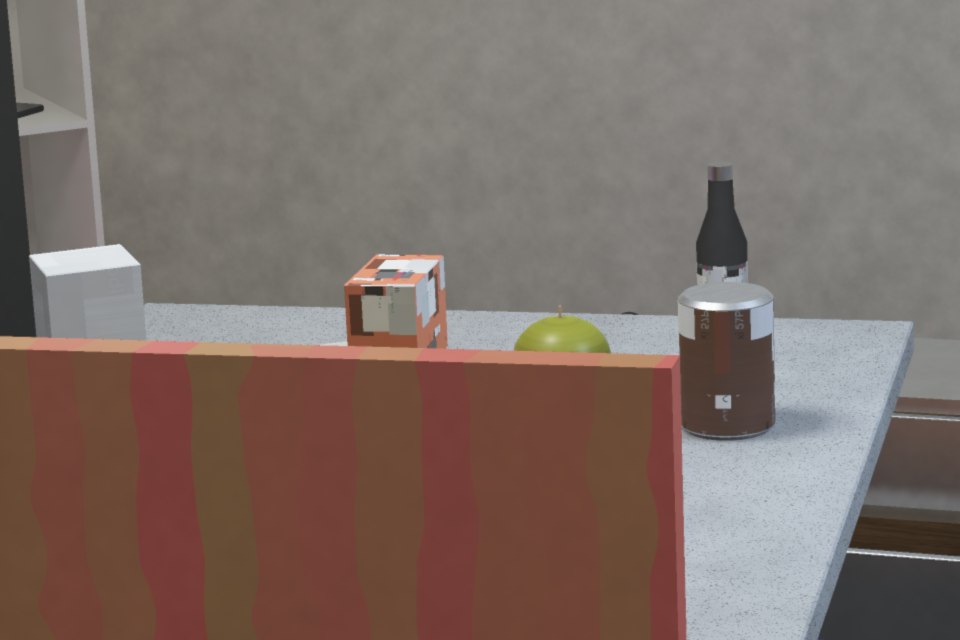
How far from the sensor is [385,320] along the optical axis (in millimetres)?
1943

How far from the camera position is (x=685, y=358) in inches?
80.54

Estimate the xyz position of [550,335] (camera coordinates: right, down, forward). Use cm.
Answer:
(5.6, 1.2, 210.6)

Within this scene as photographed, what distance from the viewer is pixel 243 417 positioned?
1179mm

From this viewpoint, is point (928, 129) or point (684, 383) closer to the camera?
point (684, 383)

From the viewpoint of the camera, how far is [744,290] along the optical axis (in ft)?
6.733

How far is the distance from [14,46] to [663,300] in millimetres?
1242

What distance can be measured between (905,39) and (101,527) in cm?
304.7

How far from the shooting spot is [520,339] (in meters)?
2.126

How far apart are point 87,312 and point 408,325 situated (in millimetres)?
236

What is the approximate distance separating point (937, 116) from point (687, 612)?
2.522m

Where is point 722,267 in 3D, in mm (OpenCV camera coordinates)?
(283, -61, 3084)

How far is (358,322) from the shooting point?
6.391 feet

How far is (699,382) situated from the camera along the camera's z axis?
203.8 centimetres

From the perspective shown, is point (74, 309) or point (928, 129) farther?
point (928, 129)

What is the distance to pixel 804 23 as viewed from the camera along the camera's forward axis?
4.140 meters

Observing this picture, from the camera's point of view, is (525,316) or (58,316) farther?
(525,316)
